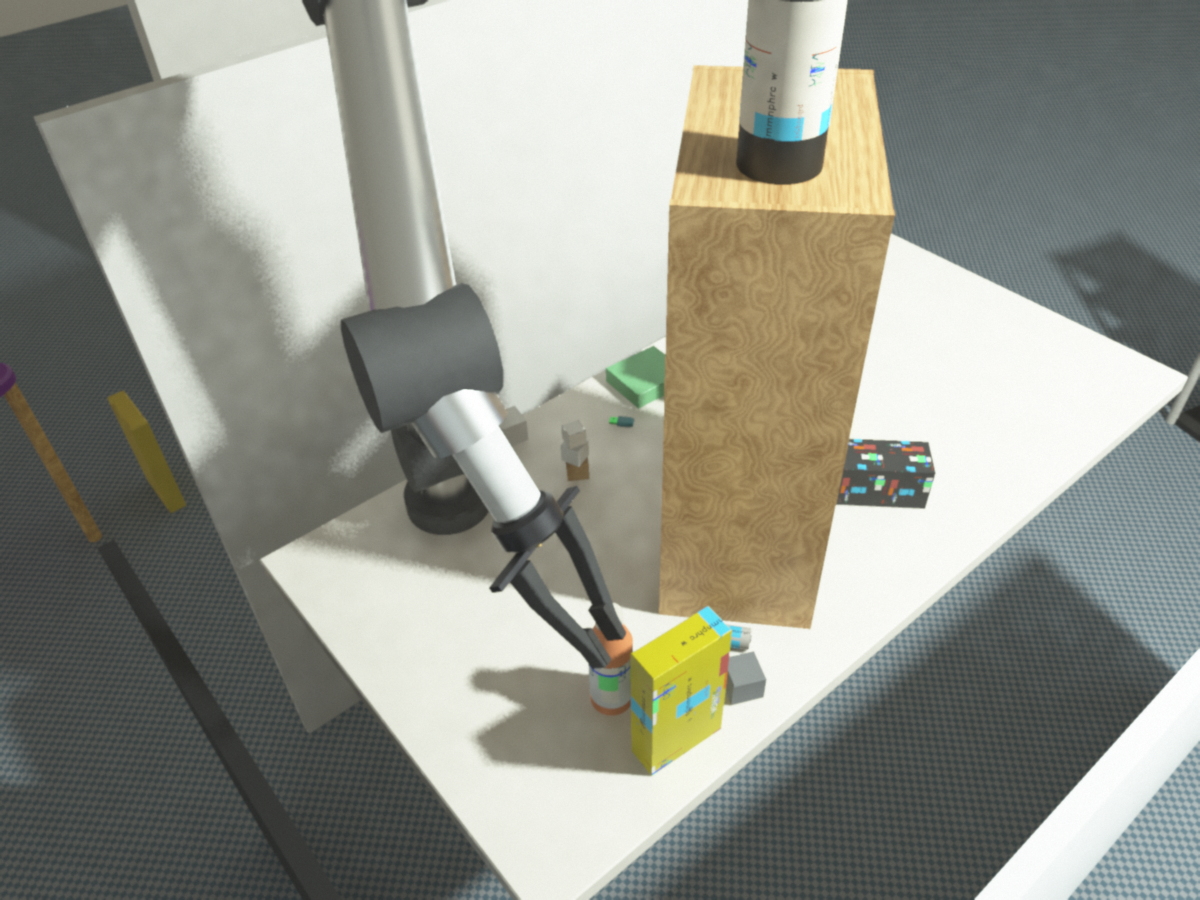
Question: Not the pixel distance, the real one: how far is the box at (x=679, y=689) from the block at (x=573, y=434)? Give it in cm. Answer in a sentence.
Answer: The segment joining the box at (x=679, y=689) and the block at (x=573, y=434) has a length of 45.1 cm.

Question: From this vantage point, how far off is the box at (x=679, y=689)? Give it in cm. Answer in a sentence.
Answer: The distance from the camera to the box at (x=679, y=689) is 96.6 cm.

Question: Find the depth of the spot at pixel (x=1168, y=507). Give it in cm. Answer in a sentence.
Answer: Along the camera's viewing axis, the spot at pixel (x=1168, y=507) is 211.3 cm out.

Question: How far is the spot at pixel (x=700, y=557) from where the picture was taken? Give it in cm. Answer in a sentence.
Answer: Measured from the camera, the spot at pixel (x=700, y=557) is 111.7 cm away.

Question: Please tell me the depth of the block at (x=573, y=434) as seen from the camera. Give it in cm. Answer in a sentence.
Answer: In camera coordinates, the block at (x=573, y=434) has a depth of 131.9 cm.

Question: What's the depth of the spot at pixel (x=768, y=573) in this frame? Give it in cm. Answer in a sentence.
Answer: Looking through the camera, the spot at pixel (x=768, y=573) is about 112.0 cm away.

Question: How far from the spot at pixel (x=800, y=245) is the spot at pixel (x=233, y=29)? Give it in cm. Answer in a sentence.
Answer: The estimated distance from the spot at pixel (x=800, y=245) to the spot at pixel (x=233, y=29) is 184.1 cm.

